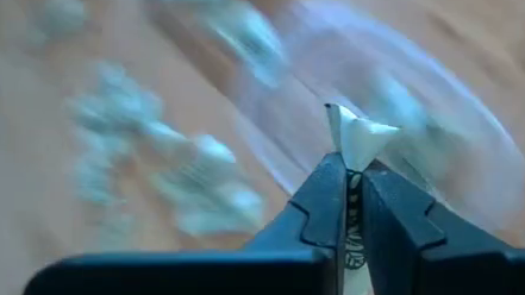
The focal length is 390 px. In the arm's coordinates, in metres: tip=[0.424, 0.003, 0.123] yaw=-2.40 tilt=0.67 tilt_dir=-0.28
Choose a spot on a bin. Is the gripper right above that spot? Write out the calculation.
Bin: at (419, 155)
Spot straight below the gripper: (419, 173)
Gap right in the picture ≈ 0.001 m
Gap up in the picture ≈ 0.010 m
Picture right, in the arm's axes = (cos(yaw), sin(yaw)) = (cos(-2.40), sin(-2.40)) = (-0.737, -0.675)
Picture up, in the arm's axes = (-sin(yaw), cos(yaw)) = (0.675, -0.737)
Move = gap right × picture right + gap up × picture up = 0.001 × (-0.737, -0.675) + 0.010 × (0.675, -0.737) = (0.006, -0.008) m
Goal = tip + move = (0.424, 0.003) + (0.006, -0.008) = (0.430, -0.005) m
Length of the move = √(0.006² + (-0.008)²) = 0.010 m
Lined up (within 0.02 m)? 0.010 < 0.02, so yes
